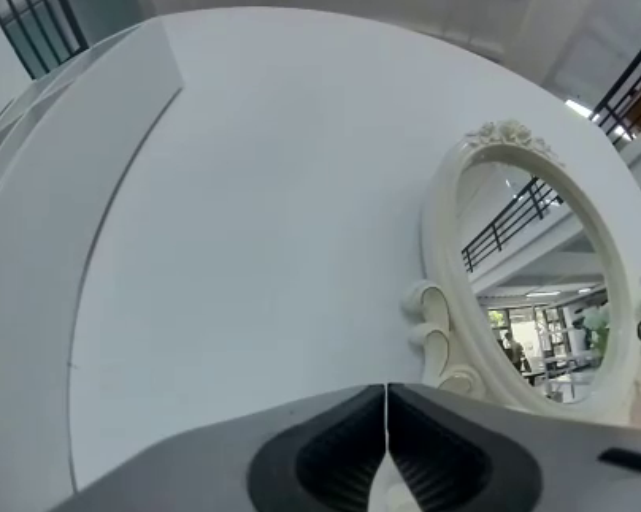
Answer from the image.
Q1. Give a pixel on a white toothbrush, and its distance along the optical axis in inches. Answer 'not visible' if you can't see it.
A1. not visible

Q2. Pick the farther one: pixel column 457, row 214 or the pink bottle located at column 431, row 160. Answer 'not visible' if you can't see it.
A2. not visible

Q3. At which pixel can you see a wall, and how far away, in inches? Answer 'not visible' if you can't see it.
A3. column 268, row 206, 18.3 in

